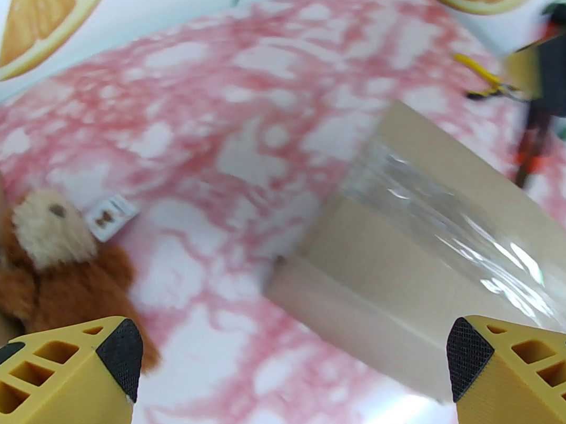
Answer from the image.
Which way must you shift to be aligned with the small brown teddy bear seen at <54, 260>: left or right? Left.
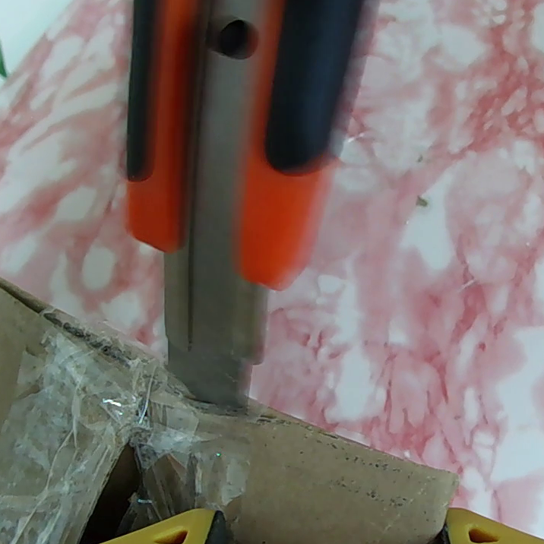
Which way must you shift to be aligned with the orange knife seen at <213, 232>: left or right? Left.
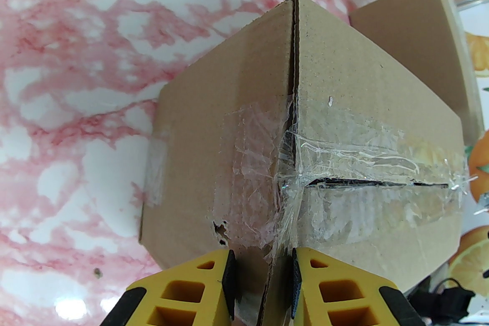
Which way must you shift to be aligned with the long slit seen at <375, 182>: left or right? Right.
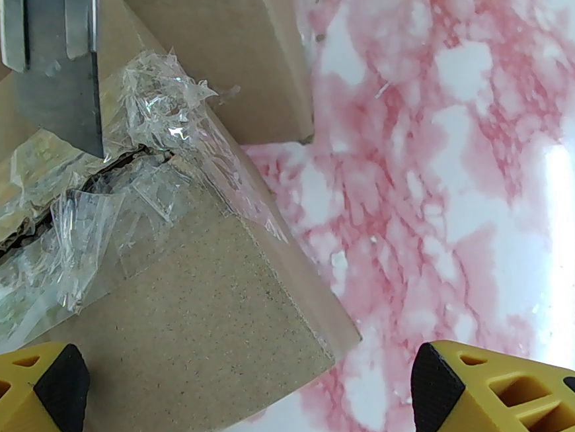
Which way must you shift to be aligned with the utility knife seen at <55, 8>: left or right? Left.
